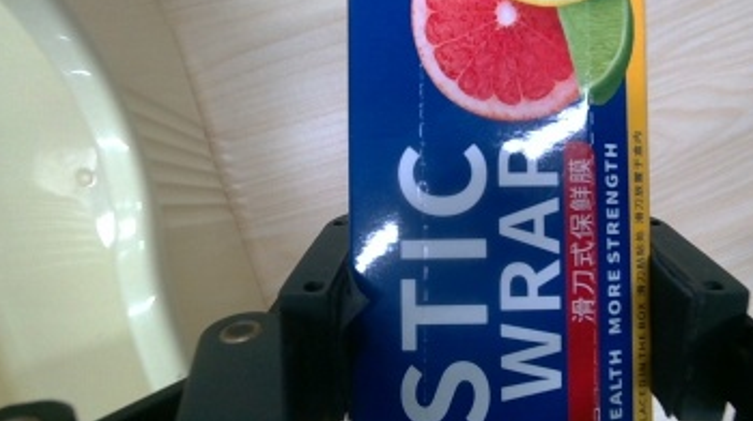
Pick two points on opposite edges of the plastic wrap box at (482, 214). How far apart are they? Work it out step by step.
True size ≈ 5.3 cm
Endpoints: (351, 216), (648, 213)
Apparent size = √((648 − 351)² + (216 − 213)²) = 297 px
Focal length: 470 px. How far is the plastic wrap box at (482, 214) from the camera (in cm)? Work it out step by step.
Depth = focal length × true size ÷ apparent size = 470 × 5.3 ÷ 297 = 8.4 cm
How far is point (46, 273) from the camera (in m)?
0.26
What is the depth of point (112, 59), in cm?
14.9
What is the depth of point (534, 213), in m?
0.08
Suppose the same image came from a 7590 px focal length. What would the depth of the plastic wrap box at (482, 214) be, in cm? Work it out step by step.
Depth = focal length × true size ÷ apparent size = 7590 × 5.3 ÷ 297 = 135.4 cm
